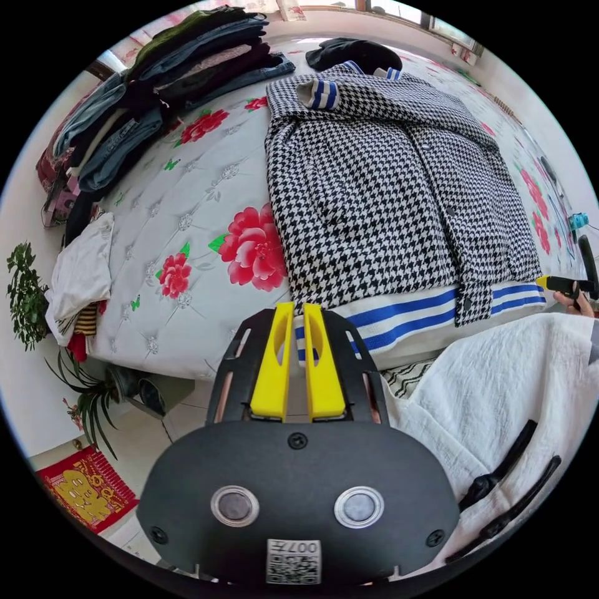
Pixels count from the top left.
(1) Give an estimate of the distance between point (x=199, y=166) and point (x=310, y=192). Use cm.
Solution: 34.9
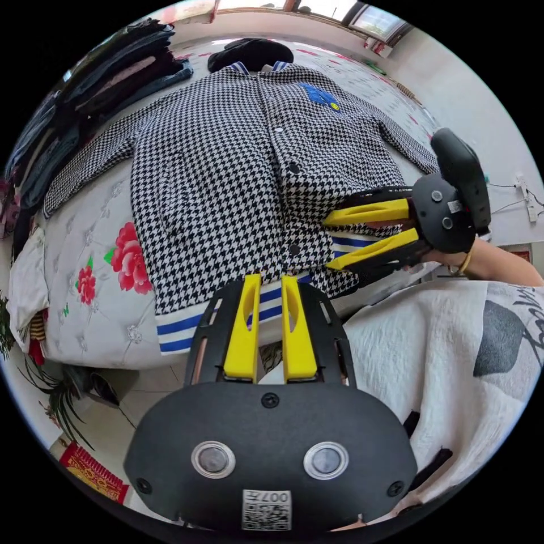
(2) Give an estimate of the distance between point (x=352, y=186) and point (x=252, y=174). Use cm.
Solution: 21.5
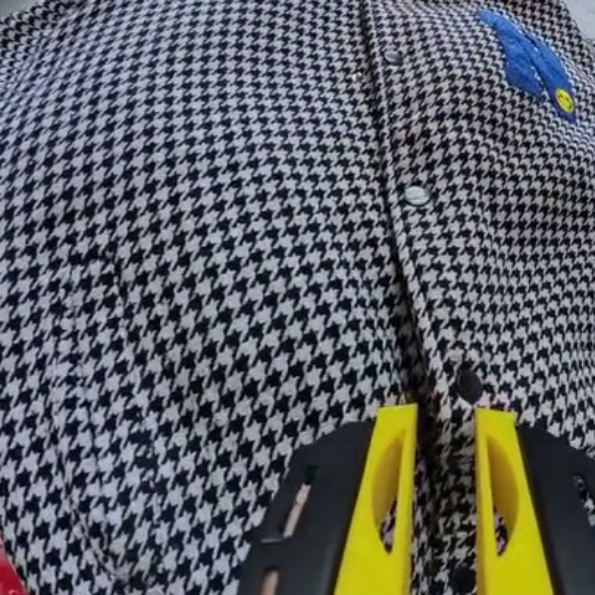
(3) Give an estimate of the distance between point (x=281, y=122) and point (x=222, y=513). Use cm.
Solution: 30.7
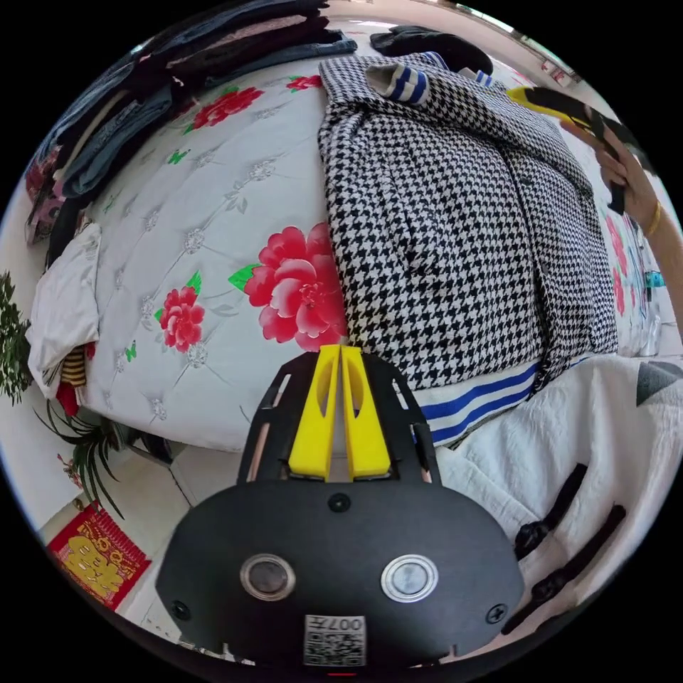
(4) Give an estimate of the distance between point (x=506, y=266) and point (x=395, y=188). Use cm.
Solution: 18.2
